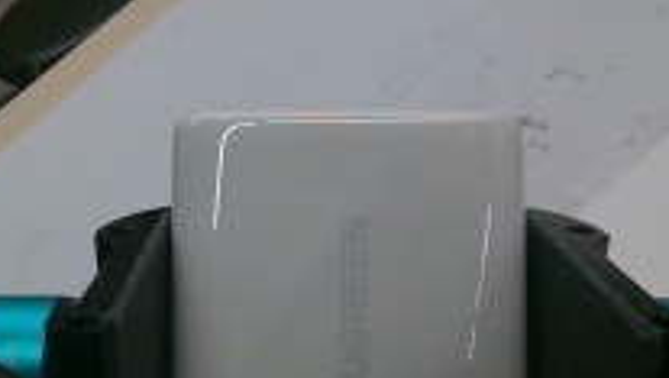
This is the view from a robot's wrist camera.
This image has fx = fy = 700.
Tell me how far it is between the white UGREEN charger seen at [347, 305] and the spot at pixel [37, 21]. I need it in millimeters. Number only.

1138

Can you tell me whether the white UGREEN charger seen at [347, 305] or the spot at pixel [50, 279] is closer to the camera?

white UGREEN charger seen at [347, 305]

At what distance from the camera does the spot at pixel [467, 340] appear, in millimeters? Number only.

83

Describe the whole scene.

A glossy white block with UGREEN printed on it in grey sits between two black gripper jaws, with teal parts visible at the left and right edges. Behind it is a pale surface with a few dark smudges. A tan edge and a dark object are in the upper left corner.

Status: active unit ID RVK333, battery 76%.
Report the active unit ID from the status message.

The active unit ID is RVK333.

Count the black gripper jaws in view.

Two

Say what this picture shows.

A white, rounded-edged UGREEN device, probably a charger, sits between two black gripper jaws above a pale surface.

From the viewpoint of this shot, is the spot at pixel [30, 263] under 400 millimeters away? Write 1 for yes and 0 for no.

1

